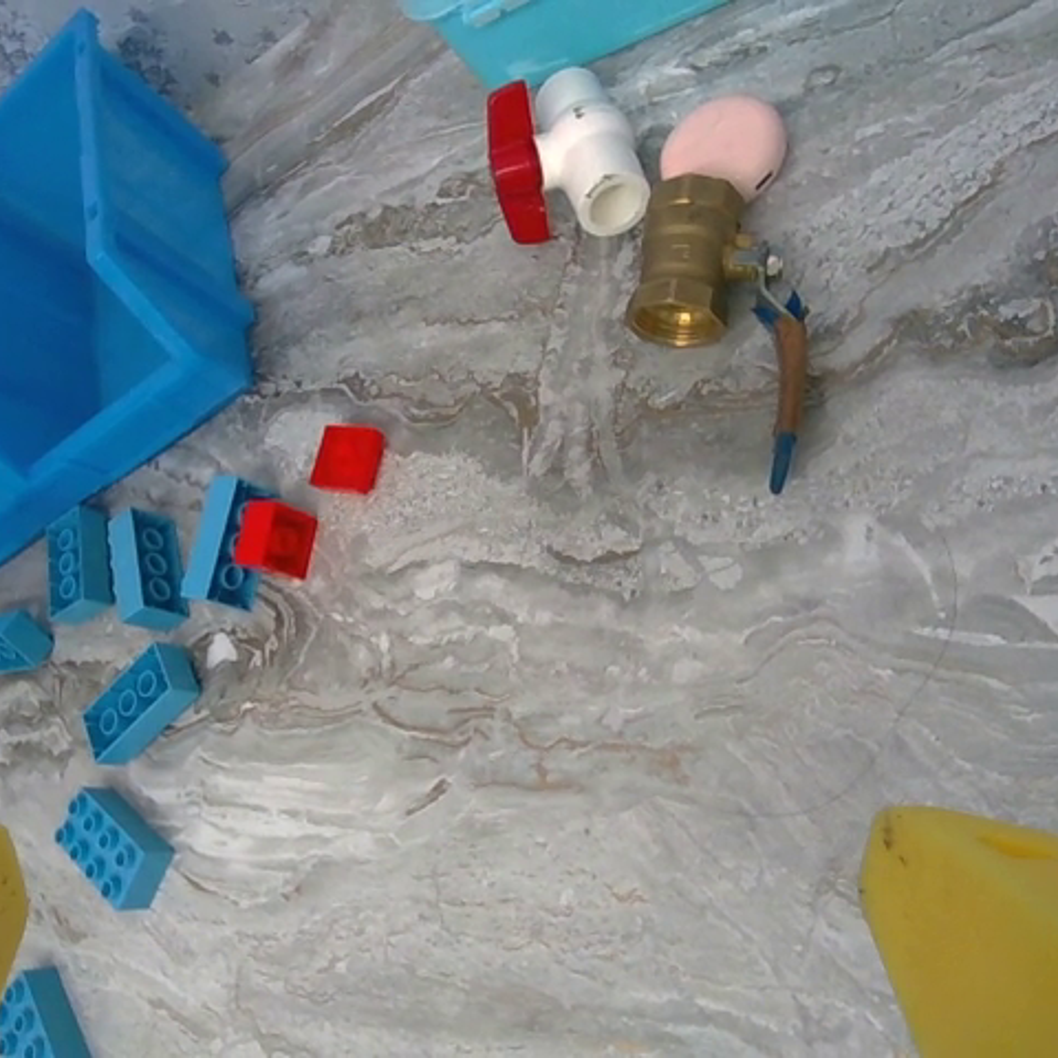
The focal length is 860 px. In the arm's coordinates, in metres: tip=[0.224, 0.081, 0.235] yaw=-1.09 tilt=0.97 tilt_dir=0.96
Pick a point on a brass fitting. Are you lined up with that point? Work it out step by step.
Brass fitting: pixel (697, 252)
Going straight down, the gripper lands at: (843, 857)
Gap right in the picture ≈ -0.006 m
Gap up in the picture ≈ 0.212 m
Picture right, in the arm's axes = (cos(yaw), sin(yaw)) = (cos(-1.09), sin(-1.09)) = (0.462, -0.887)
Picture up, in the arm's axes = (-sin(yaw), cos(yaw)) = (0.887, 0.462)
Move = gap right · picture right + gap up · picture up = -0.006 · (0.462, -0.887) + 0.212 · (0.887, 0.462) = (0.185, 0.103) m
New position = tip + move = (0.224, 0.081) + (0.185, 0.103) = (0.409, 0.184) m
Length of the move = √(0.185² + 0.103²) = 0.212 m
Lined up (within 0.02 m)? 0.212 ≥ 0.02, so no
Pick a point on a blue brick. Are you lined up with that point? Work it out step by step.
Blue brick: pixel (124, 858)
Going straight down, the gripper lands at: (843, 857)
Gap right in the picture ≈ -0.317 m
Gap up in the picture ≈ 0.007 m
Picture right, in the arm's axes = (cos(yaw), sin(yaw)) = (cos(-1.09), sin(-1.09)) = (0.462, -0.887)
Picture up, in the arm's axes = (-sin(yaw), cos(yaw)) = (0.887, 0.462)
Move = gap right · picture right + gap up · picture up = -0.317 · (0.462, -0.887) + 0.007 · (0.887, 0.462) = (-0.140, 0.284) m
New position = tip + move = (0.224, 0.081) + (-0.140, 0.284) = (0.084, 0.365) m
Length of the move = √((-0.140)² + 0.284²) = 0.317 m
Lined up (within 0.02 m)? 0.317 ≥ 0.02, so no
